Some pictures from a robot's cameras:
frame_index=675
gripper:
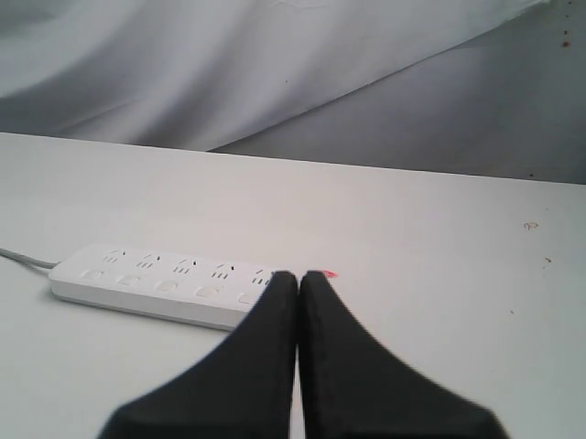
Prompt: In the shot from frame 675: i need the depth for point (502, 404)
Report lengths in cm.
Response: Approx. 32.1 centimetres

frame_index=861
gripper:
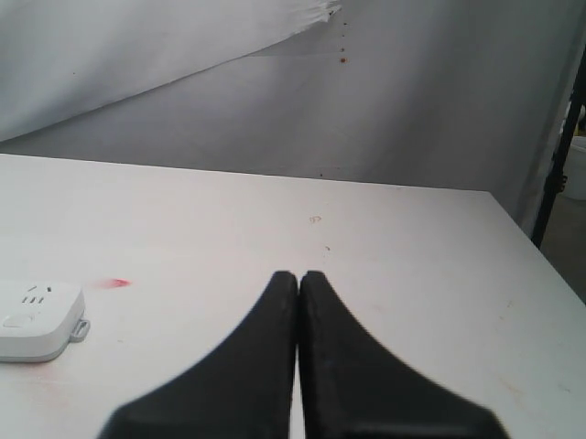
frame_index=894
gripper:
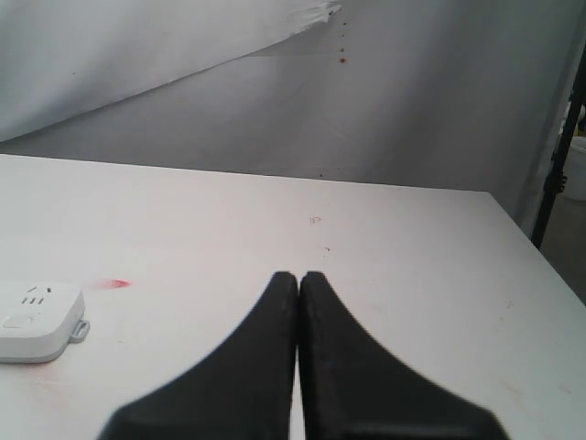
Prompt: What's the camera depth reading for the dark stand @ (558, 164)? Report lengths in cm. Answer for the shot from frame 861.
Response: Approx. 92.9 centimetres

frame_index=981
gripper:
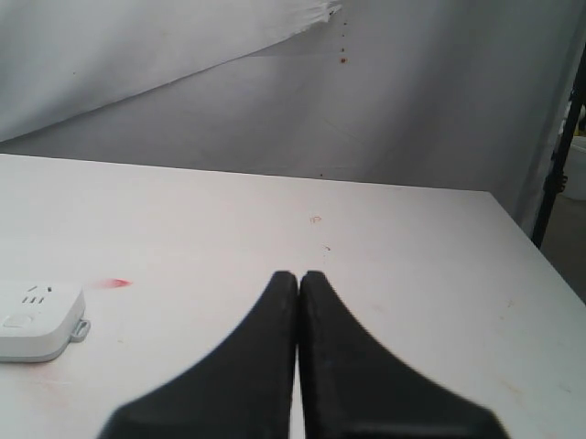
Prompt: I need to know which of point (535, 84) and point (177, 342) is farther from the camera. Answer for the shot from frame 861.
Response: Point (535, 84)

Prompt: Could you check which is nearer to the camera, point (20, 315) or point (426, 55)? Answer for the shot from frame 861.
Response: Point (20, 315)

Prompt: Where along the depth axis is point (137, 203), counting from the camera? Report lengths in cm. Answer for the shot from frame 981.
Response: Approx. 59.1 centimetres

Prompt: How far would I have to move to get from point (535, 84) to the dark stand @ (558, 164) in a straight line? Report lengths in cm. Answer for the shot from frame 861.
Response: Approx. 17.8 centimetres

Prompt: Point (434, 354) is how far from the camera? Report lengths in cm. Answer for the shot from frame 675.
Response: Approx. 36.5 centimetres

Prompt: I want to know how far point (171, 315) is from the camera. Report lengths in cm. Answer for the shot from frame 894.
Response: Approx. 40.7 centimetres

